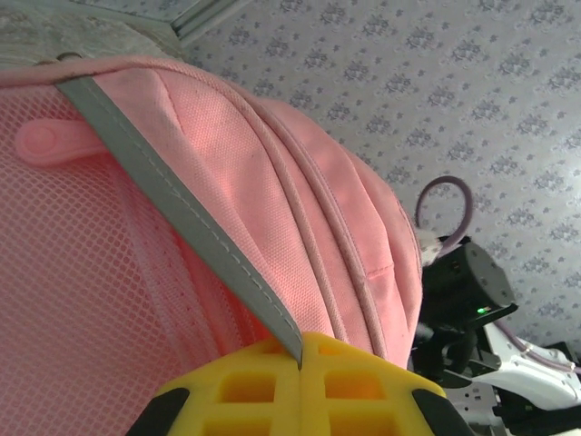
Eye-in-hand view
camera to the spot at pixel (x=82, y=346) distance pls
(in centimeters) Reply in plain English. The range from the camera to the spot at pixel (x=82, y=346) is 10.2 cm.
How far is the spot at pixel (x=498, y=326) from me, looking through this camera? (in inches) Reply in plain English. The estimated depth of the spot at pixel (x=498, y=326) from the camera is 15.1 in.
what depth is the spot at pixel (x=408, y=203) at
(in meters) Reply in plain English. The spot at pixel (x=408, y=203) sits 0.784 m from the camera.
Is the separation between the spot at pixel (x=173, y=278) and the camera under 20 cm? yes
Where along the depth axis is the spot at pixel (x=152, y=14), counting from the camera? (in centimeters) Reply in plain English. The spot at pixel (x=152, y=14) is at a depth of 67.0 cm.
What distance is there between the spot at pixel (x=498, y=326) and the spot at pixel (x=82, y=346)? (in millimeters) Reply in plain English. In the real scene, the spot at pixel (x=498, y=326) and the spot at pixel (x=82, y=346) are separated by 407 mm, point to point.
